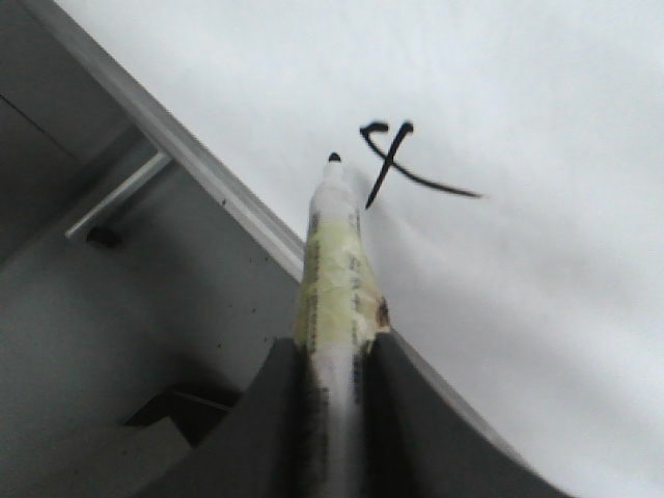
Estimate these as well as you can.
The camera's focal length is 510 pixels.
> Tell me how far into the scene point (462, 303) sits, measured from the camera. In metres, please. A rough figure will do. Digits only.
0.20
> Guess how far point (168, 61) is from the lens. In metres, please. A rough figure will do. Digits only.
0.26
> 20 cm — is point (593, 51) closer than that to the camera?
Yep
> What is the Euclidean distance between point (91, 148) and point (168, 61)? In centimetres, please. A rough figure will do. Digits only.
99
